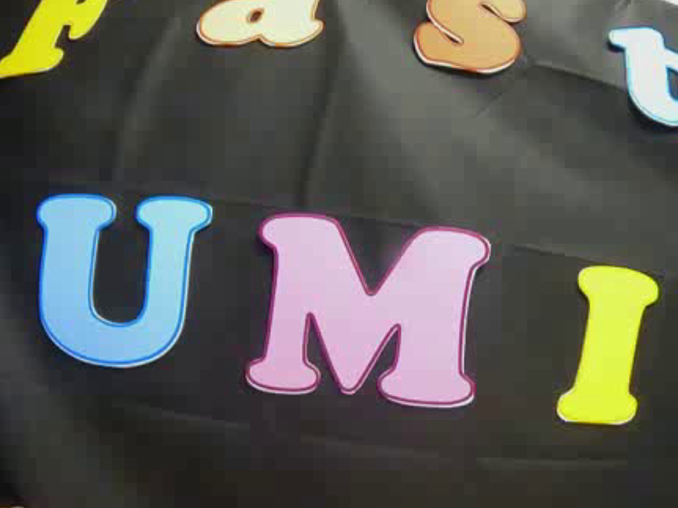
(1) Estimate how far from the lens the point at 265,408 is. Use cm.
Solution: 76.0
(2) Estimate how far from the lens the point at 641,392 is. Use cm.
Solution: 73.0
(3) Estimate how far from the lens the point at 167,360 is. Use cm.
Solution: 78.5
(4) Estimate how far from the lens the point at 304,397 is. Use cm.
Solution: 75.9
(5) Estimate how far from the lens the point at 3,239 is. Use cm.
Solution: 83.5
